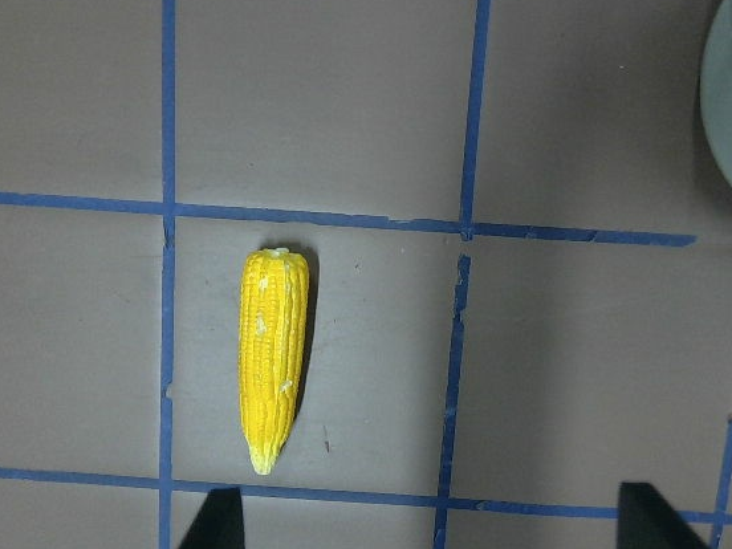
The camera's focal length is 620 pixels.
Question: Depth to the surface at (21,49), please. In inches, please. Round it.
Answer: 19

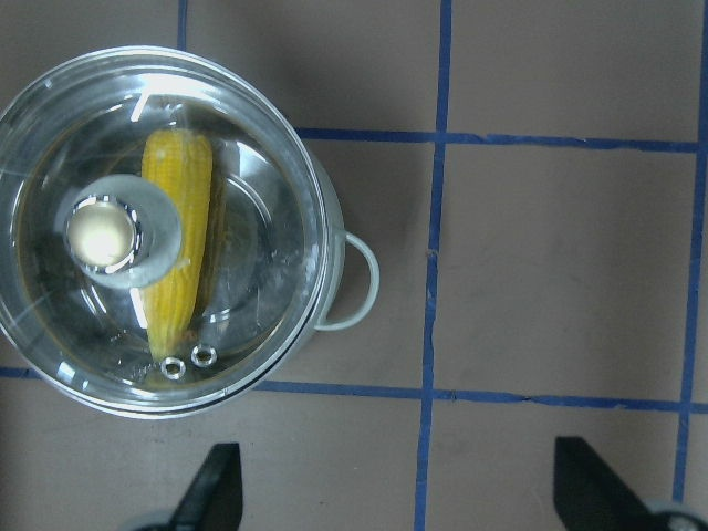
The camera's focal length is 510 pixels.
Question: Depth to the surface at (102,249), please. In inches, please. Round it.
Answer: 12

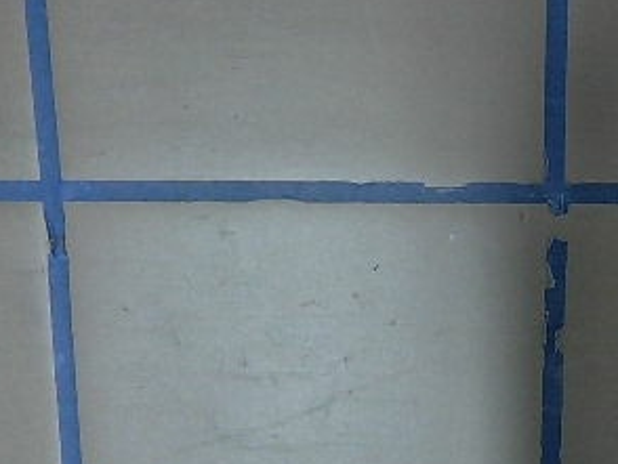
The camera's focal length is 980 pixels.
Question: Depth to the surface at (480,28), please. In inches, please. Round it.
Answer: 17

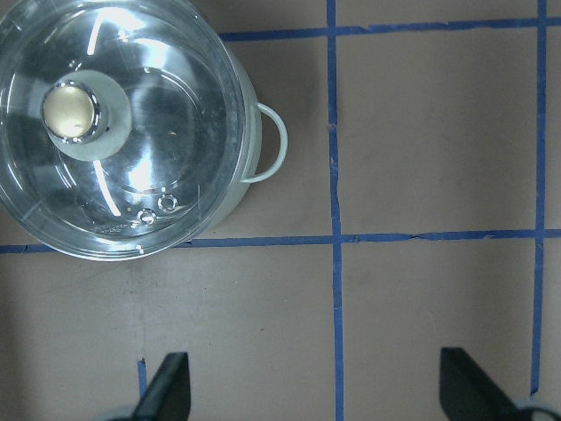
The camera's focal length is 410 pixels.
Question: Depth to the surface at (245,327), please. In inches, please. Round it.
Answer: 19

